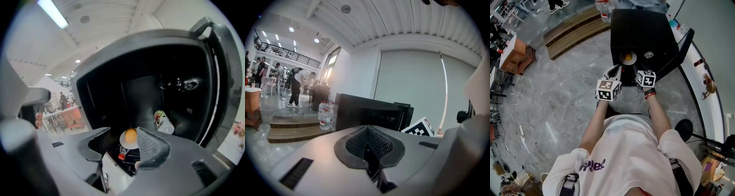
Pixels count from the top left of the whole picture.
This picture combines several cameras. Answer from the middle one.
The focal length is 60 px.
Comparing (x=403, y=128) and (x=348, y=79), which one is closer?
(x=403, y=128)

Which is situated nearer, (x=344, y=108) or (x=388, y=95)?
(x=344, y=108)

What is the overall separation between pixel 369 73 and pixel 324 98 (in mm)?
1908

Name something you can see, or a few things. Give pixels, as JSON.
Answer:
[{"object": "fridge", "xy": [367, 113]}]

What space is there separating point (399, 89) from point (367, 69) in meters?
1.047

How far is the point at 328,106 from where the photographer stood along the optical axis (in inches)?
60.08

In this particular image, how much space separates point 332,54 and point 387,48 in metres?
5.830

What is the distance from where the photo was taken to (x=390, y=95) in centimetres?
147.3

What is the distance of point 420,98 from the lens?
1.080 metres

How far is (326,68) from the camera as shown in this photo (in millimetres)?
4366

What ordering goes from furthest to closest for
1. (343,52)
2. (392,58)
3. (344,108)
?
(343,52)
(392,58)
(344,108)

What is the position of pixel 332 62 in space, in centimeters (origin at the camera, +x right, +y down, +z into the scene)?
(-273.0, -275.0, 376.3)

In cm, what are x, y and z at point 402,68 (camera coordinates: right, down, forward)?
(95.8, -80.0, 132.9)

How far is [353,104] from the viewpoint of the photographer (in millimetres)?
178

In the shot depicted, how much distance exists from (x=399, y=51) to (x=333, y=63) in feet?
14.426

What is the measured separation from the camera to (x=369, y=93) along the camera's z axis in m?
1.506

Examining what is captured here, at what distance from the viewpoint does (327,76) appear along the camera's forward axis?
4021mm

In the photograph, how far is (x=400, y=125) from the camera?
346mm
